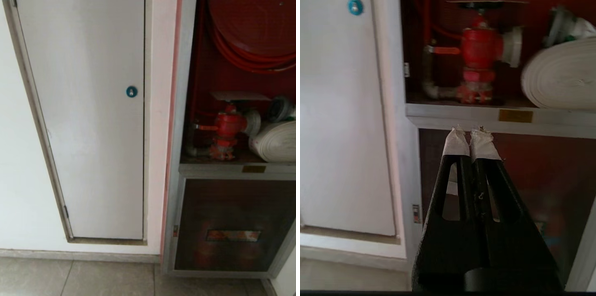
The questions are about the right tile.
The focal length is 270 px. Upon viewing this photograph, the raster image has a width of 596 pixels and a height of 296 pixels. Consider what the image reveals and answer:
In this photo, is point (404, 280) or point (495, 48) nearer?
point (495, 48)

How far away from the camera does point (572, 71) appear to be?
710 mm

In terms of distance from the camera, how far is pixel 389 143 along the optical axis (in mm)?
1102

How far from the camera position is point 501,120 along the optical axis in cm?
75.6

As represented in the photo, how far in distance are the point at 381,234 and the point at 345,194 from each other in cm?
27.8

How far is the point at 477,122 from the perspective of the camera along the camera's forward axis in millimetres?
765

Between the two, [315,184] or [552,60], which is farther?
[315,184]

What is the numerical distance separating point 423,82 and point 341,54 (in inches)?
14.40

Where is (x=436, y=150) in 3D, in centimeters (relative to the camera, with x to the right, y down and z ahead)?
(-3.3, 0.9, 83.2)

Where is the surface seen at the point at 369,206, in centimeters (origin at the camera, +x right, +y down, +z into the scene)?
(-36.8, 27.4, 127.4)

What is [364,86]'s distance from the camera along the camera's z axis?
39.54 inches

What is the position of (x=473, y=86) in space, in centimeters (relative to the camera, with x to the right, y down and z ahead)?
(7.5, -17.6, 77.5)

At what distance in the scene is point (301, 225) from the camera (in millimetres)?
1404

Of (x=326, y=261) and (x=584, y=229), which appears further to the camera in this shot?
(x=326, y=261)

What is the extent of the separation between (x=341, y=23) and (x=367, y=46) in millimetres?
108

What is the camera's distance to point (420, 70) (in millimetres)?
808

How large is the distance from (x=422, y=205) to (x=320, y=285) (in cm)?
83.4

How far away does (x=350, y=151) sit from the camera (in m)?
1.148

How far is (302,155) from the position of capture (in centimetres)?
119.3

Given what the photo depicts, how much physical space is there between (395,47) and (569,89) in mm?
475

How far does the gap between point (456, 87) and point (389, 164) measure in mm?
492
